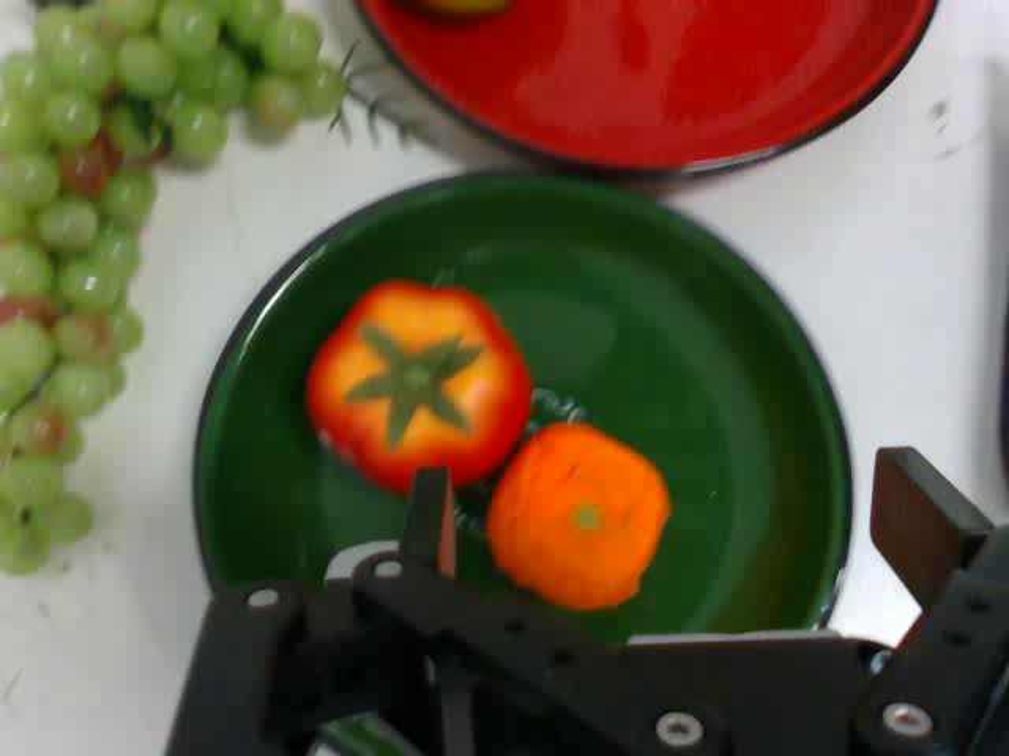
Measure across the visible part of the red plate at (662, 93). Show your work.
Physical size ≈ 17.3 cm
Opposite edges: (423, 85), (885, 85)
Size in pixels = 885 − 423 = 462 px
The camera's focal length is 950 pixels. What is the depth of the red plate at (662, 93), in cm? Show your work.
Distance = focal length × physical size ÷ size in pixels = 950 × 17.3 ÷ 462 = 35.6 cm
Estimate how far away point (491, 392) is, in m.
0.304
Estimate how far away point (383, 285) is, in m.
0.325
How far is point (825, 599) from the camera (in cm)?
31.5
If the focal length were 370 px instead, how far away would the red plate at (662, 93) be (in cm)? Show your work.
Distance = focal length × physical size ÷ size in pixels = 370 × 17.3 ÷ 462 = 13.9 cm
